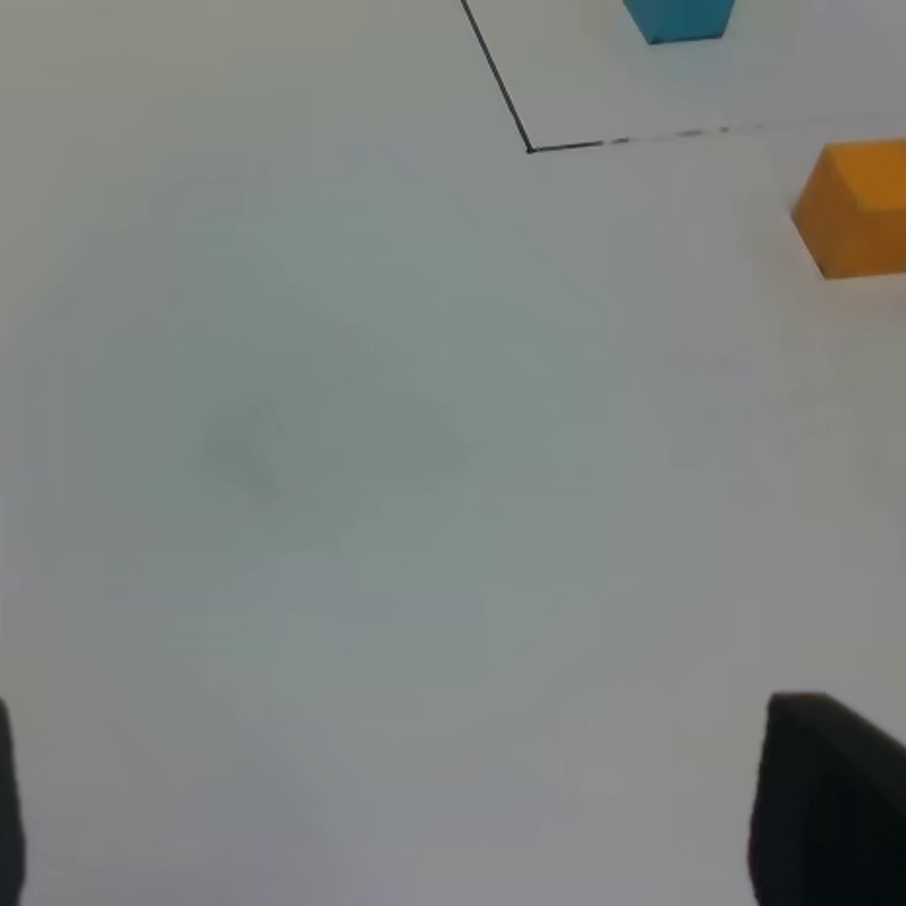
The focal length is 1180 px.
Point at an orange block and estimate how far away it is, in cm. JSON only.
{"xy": [871, 211], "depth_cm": 47.2}
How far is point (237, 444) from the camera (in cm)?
42.6
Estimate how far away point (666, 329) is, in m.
0.474
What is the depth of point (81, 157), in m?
0.512
